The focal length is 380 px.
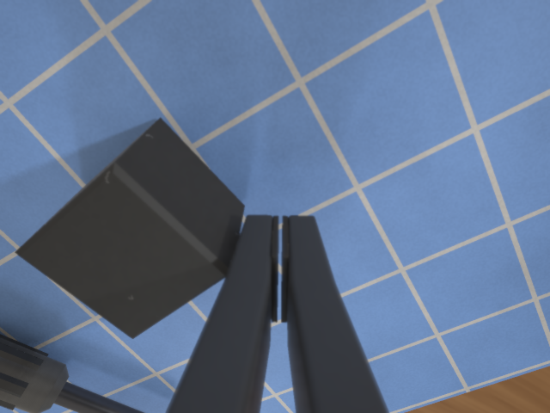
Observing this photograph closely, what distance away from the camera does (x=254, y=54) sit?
0.09 meters

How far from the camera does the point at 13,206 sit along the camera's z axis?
0.11 meters

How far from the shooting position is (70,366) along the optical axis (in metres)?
0.14

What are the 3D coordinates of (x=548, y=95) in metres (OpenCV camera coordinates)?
(0.066, -0.027, 0.091)

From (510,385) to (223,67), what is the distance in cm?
15.1

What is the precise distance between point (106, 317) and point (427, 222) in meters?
0.09

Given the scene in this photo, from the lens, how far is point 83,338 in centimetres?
13.3

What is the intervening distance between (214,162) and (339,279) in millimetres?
53

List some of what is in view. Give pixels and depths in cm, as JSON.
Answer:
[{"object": "screwdriver", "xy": [45, 384], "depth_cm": 12.5}, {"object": "block", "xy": [141, 233], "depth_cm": 7.4}]

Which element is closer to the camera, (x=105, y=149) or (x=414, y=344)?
(x=105, y=149)

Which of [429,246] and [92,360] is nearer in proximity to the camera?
[429,246]

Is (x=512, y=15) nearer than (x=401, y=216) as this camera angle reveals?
Yes

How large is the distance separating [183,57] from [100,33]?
1.9cm

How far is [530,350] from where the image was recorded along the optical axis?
133 mm

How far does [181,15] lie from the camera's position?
0.276 feet

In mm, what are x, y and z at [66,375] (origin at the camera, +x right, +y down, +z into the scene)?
(-73, 59, 133)

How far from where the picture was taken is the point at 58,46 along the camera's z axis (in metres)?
0.09

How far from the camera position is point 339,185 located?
0.339 feet
